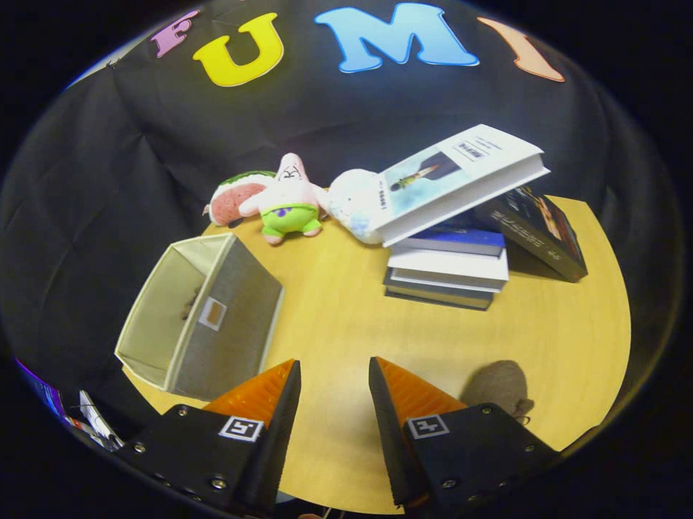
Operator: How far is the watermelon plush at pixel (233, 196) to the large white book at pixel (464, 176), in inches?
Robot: About 22.7 in
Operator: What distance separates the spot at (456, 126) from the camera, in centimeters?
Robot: About 46.8 cm
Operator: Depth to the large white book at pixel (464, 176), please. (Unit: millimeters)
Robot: About 231 mm
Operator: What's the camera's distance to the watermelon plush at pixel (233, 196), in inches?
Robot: About 23.1 in
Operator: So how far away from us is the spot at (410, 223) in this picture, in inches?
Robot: About 10.9 in
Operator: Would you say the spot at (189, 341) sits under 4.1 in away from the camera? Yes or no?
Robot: No
